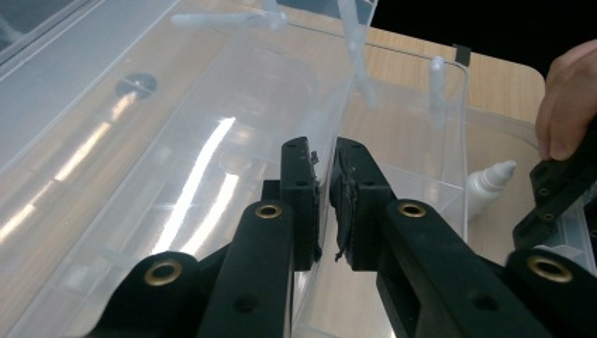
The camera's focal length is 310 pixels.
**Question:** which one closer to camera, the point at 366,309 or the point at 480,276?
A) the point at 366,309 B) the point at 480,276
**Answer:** B)

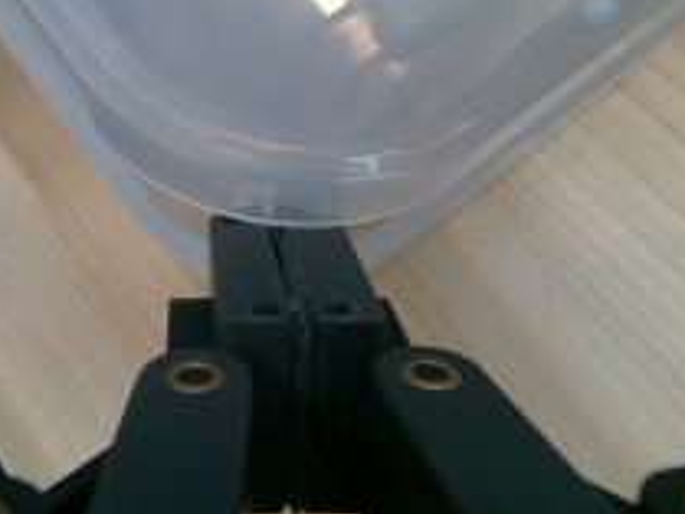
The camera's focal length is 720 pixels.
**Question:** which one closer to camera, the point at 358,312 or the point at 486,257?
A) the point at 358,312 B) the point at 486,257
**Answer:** A)

